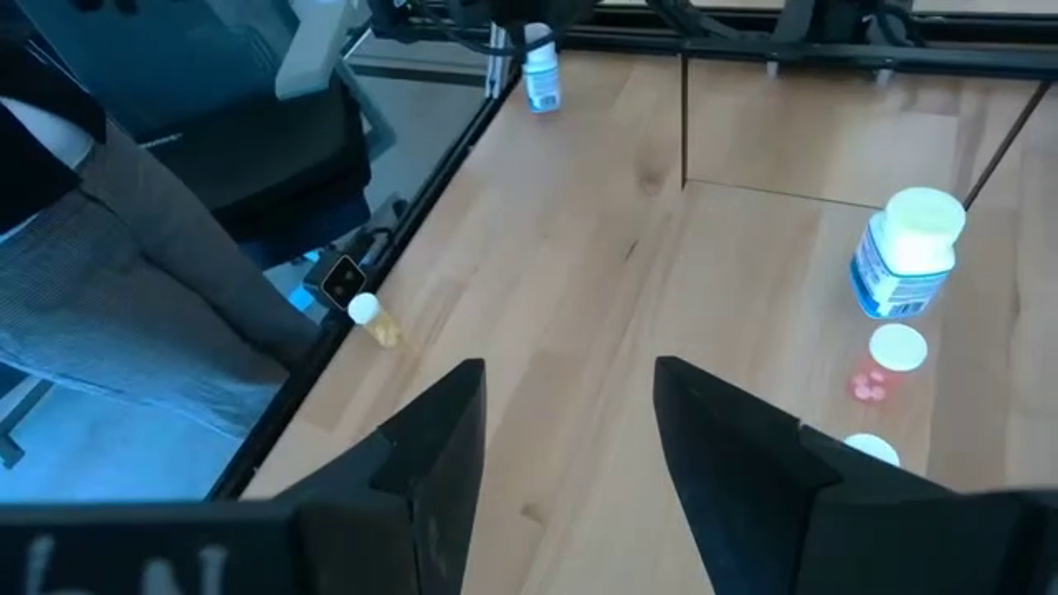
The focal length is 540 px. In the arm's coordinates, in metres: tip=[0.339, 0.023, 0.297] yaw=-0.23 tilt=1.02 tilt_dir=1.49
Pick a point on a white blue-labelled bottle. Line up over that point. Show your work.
White blue-labelled bottle: pixel (905, 253)
Spot straight below the gripper: below the picture
Gap right in the picture ≈ 0.178 m
Gap up in the picture ≈ 0.160 m
Picture right, in the arm's axes = (cos(yaw), sin(yaw)) = (cos(-0.23), sin(-0.23)) = (0.974, -0.228)
Picture up, in the arm's axes = (-sin(yaw), cos(yaw)) = (0.228, 0.974)
Move = gap right × picture right + gap up × picture up = 0.178 × (0.974, -0.228) + 0.160 × (0.228, 0.974) = (0.210, 0.115) m
New position = tip + move = (0.339, 0.023) + (0.210, 0.115) = (0.549, 0.138) m
Length of the move = √(0.210² + 0.115²) = 0.239 m
Lined up to begin with (within 0.02 m)? 0.239 ≥ 0.02, so no
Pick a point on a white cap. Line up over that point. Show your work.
White cap: pixel (896, 346)
Spot straight below the gripper: below the picture
Gap right in the picture ≈ 0.156 m
Gap up in the picture ≈ 0.104 m
Picture right, in the arm's axes = (cos(yaw), sin(yaw)) = (cos(-0.23), sin(-0.23)) = (0.974, -0.228)
Picture up, in the arm's axes = (-sin(yaw), cos(yaw)) = (0.228, 0.974)
Move = gap right × picture right + gap up × picture up = 0.156 × (0.974, -0.228) + 0.104 × (0.228, 0.974) = (0.176, 0.066) m
New position = tip + move = (0.339, 0.023) + (0.176, 0.066) = (0.515, 0.089) m
Length of the move = √(0.176² + 0.066²) = 0.188 m
Lined up to begin with (within 0.02 m)? 0.188 ≥ 0.02, so no
